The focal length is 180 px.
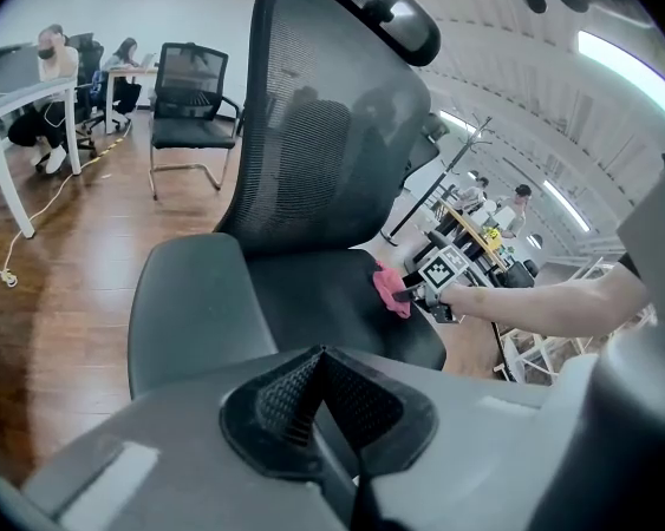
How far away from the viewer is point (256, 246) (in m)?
0.344

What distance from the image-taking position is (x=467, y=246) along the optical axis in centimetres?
126.4

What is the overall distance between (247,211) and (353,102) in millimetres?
262

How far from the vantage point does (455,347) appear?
137.4 centimetres

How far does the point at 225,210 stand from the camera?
0.976 metres

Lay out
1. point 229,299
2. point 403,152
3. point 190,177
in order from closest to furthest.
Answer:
1. point 229,299
2. point 403,152
3. point 190,177

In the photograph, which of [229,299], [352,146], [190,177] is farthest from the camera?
[190,177]

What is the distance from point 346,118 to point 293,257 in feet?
1.039

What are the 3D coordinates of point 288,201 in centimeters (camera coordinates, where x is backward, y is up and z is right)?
(-30.0, 11.5, -7.6)

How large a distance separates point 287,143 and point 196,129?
3.446ft

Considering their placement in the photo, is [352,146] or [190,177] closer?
[352,146]

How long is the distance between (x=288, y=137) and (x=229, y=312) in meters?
0.257

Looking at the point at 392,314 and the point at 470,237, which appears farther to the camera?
the point at 470,237

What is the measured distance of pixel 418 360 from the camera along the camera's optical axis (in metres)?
0.382

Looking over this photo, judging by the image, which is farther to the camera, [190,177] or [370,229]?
[190,177]

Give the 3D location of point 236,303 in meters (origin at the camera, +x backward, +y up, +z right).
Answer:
(-0.092, -0.022, -0.054)

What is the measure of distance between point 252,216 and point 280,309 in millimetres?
179

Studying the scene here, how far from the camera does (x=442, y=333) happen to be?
1415 mm

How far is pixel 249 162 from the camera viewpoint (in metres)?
0.214

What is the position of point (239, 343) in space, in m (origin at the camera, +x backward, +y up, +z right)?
(-0.080, -0.041, -0.047)

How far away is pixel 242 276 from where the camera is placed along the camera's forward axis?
105 mm

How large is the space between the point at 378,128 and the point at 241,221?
1.022ft

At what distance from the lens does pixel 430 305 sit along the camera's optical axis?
1.264 ft
